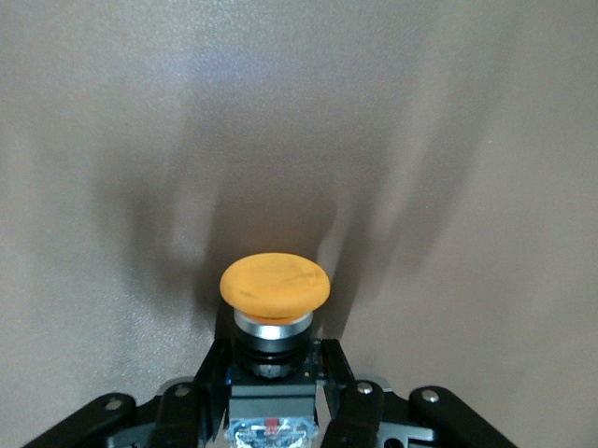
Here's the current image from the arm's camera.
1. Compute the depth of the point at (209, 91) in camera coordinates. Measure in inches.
4.8 inches
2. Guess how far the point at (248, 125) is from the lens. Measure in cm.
12.9 centimeters
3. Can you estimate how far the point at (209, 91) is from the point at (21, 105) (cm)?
5.9 centimeters
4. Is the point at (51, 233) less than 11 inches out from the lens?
Yep
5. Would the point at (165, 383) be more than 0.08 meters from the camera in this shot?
Yep
